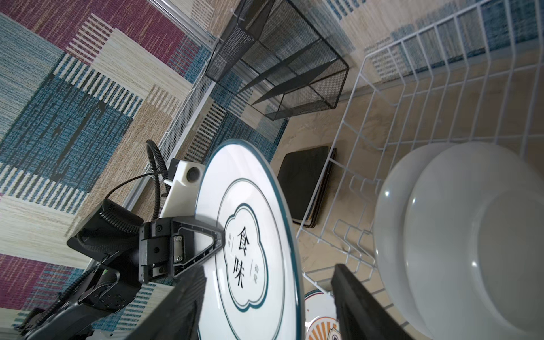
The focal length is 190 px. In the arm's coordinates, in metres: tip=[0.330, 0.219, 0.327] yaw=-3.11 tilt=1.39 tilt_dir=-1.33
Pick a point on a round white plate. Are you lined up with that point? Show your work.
Round white plate: pixel (254, 303)
Where the gripper would land if lowered straight down: (292, 285)
Gap right in the picture ≈ -0.064 m
Gap up in the picture ≈ 0.008 m (measured parallel to the ground, though from here the point appears below the landing spot)
Picture right, in the arm's axes = (cos(yaw), sin(yaw)) = (cos(-3.11), sin(-3.11)) = (-1.000, -0.032)
Picture up, in the arm's axes = (-sin(yaw), cos(yaw)) = (0.032, -1.000)
Move = gap right * picture right + gap up * picture up = -0.064 * (-1.000, -0.032) + 0.008 * (0.032, -1.000) = (0.064, -0.006) m
Target = tip + move = (0.330, 0.219) + (0.064, -0.006) = (0.394, 0.213) m
Length of the move = sqrt(0.064^2 + (-0.006)^2) = 0.064 m
Lined up (within 0.02 m)? 0.064 >= 0.02, so no
